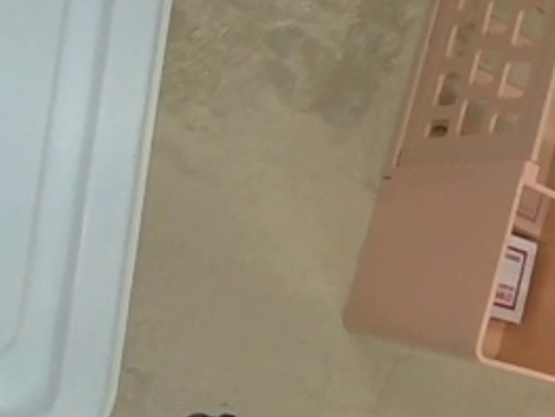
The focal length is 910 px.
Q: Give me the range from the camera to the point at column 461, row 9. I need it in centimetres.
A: 36.6 cm.
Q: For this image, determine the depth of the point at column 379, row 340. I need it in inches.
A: 14.7 in.
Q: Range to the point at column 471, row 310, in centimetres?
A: 29.5 cm.
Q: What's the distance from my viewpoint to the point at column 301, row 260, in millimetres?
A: 359 mm.
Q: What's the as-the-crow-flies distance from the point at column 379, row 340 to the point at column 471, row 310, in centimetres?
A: 8.4 cm.
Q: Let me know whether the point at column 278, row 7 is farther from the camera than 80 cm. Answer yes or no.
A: No.
